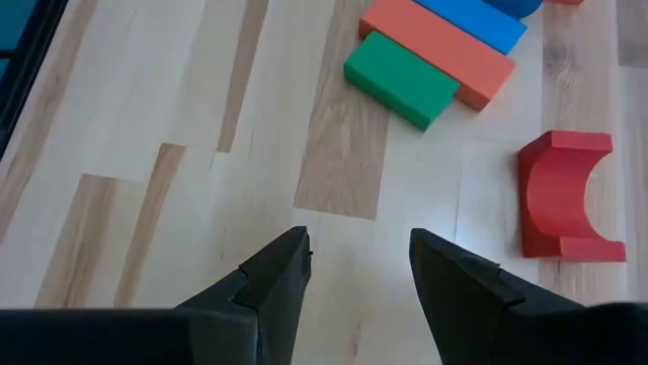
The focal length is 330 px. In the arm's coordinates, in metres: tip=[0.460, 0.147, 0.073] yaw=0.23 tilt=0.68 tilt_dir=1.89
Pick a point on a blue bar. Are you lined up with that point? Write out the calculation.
Blue bar: pixel (498, 29)
Spot straight below the gripper: (358, 258)
Error right in the picture ≈ 0.084 m
Error up in the picture ≈ 0.126 m
Picture right, in the arm's axes = (cos(yaw), sin(yaw)) = (cos(0.23), sin(0.23)) = (0.974, 0.228)
Picture up, in the arm's axes = (-sin(yaw), cos(yaw)) = (-0.228, 0.974)
Move = error right × picture right + error up × picture up = 0.084 × (0.974, 0.228) + 0.126 × (-0.228, 0.974) = (0.053, 0.142) m
Goal = tip + move = (0.460, 0.147) + (0.053, 0.142) = (0.513, 0.289) m
Distance to move = √(0.053² + 0.142²) = 0.152 m
Lined up (within 0.02 m)? 0.152 ≥ 0.02, so no
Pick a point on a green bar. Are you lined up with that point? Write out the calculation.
Green bar: pixel (386, 70)
Spot straight below the gripper: (358, 258)
Error right in the picture ≈ 0.019 m
Error up in the picture ≈ 0.101 m
Picture right, in the arm's axes = (cos(yaw), sin(yaw)) = (cos(0.23), sin(0.23)) = (0.974, 0.228)
Picture up, in the arm's axes = (-sin(yaw), cos(yaw)) = (-0.228, 0.974)
Move = error right × picture right + error up × picture up = 0.019 × (0.974, 0.228) + 0.101 × (-0.228, 0.974) = (-0.005, 0.103) m
Goal = tip + move = (0.460, 0.147) + (-0.005, 0.103) = (0.455, 0.250) m
Distance to move = √((-0.005)² + 0.103²) = 0.103 m
Lined up (within 0.02 m)? 0.103 ≥ 0.02, so no
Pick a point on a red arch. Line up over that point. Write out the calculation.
Red arch: pixel (559, 158)
Spot straight below the gripper: (358, 258)
Error right in the picture ≈ 0.100 m
Error up in the picture ≈ 0.044 m
Picture right, in the arm's axes = (cos(yaw), sin(yaw)) = (cos(0.23), sin(0.23)) = (0.974, 0.228)
Picture up, in the arm's axes = (-sin(yaw), cos(yaw)) = (-0.228, 0.974)
Move = error right × picture right + error up × picture up = 0.100 × (0.974, 0.228) + 0.044 × (-0.228, 0.974) = (0.087, 0.066) m
Goal = tip + move = (0.460, 0.147) + (0.087, 0.066) = (0.547, 0.213) m
Distance to move = √(0.087² + 0.066²) = 0.109 m
Lined up before the move (within 0.02 m)? 0.109 ≥ 0.02, so no
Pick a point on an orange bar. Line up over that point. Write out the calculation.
Orange bar: pixel (476, 65)
Spot straight below the gripper: (358, 258)
Error right in the picture ≈ 0.068 m
Error up in the picture ≈ 0.103 m
Picture right, in the arm's axes = (cos(yaw), sin(yaw)) = (cos(0.23), sin(0.23)) = (0.974, 0.228)
Picture up, in the arm's axes = (-sin(yaw), cos(yaw)) = (-0.228, 0.974)
Move = error right × picture right + error up × picture up = 0.068 × (0.974, 0.228) + 0.103 × (-0.228, 0.974) = (0.043, 0.116) m
Goal = tip + move = (0.460, 0.147) + (0.043, 0.116) = (0.503, 0.263) m
Distance to move = √(0.043² + 0.116²) = 0.124 m
Lined up before the move (within 0.02 m)? 0.124 ≥ 0.02, so no
